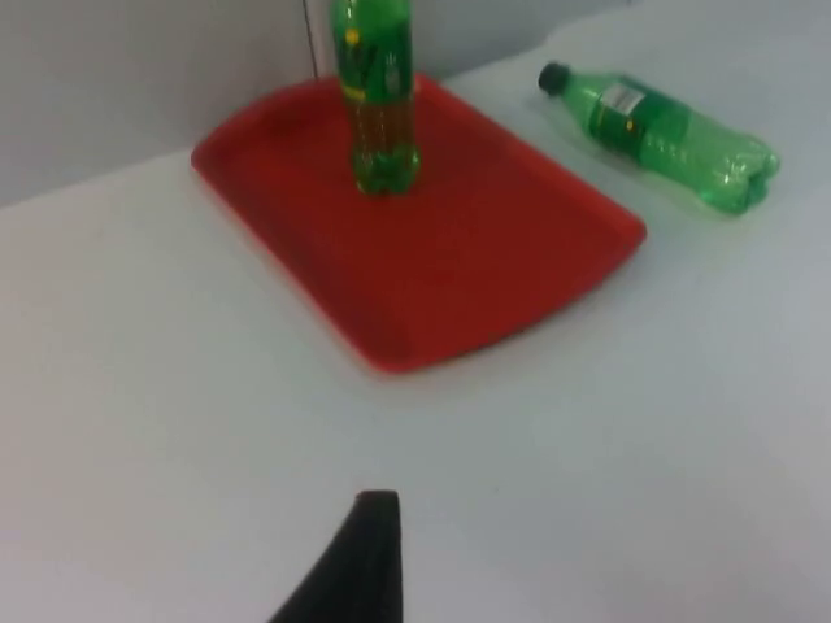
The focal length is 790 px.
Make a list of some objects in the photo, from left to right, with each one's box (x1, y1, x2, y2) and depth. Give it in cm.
- red tray: [192, 77, 645, 371]; 64.4 cm
- green plastic bottle: [331, 0, 421, 193]; 58.0 cm
- green plastic bottle: [539, 64, 780, 214]; 62.7 cm

